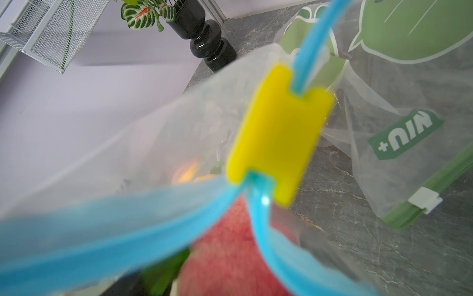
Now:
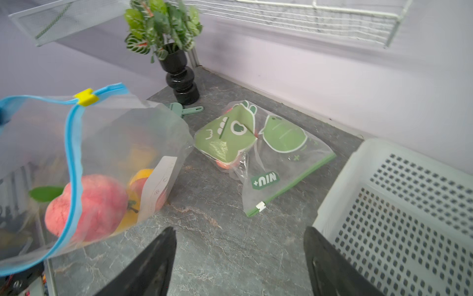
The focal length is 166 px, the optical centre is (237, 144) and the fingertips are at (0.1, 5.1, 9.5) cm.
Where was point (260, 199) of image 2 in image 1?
[411, 180]
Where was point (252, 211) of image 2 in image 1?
[397, 210]
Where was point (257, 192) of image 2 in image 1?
[392, 165]
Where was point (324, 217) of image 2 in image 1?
out of view
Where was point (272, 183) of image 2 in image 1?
[426, 135]
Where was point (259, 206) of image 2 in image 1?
[421, 201]
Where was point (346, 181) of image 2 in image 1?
out of view
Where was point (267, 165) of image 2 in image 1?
[397, 101]
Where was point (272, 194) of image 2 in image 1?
[445, 163]
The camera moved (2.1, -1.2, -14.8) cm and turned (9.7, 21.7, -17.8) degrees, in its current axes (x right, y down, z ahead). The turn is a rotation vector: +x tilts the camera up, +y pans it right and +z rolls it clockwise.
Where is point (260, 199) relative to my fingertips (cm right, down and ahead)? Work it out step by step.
Match in image 1: (411, 180)
Lens distortion: small
With the camera's turn undone = (411, 180) rotated by (-9.7, -21.7, 17.8) degrees = (302, 233)
Shift in x = 302 - 260 = 42 px
Pixels from centre = 302 - 237 = 65 px
Depth = (focal length * move right - pixels from centre * move ahead) / shift = (166 * 2.1 - 65 * (-14.8)) / 42 = (348.6 - (-962)) / 42 = 1310.6 / 42 = 31.2 cm
Right of the camera ≈ 4.3 cm
Down from the camera ≈ 9.7 cm
Offset = (right, down, depth) - fingertips = (4.3, 9.7, 31.2) - (0.1, 5.1, 9.5) = (4.2, 4.6, 21.7) cm
Between the fingers? no
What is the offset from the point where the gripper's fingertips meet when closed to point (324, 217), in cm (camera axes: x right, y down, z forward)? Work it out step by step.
Match in image 1: out of view, so can't triangulate
Depth ≈ 25.7 cm
Right of the camera ≈ 13.5 cm
Down from the camera ≈ 10.7 cm
Offset = (right, down, depth) - fingertips = (13.5, 10.7, 25.7) - (0.1, 5.1, 9.5) = (13.4, 5.6, 16.2) cm
Between the fingers? no
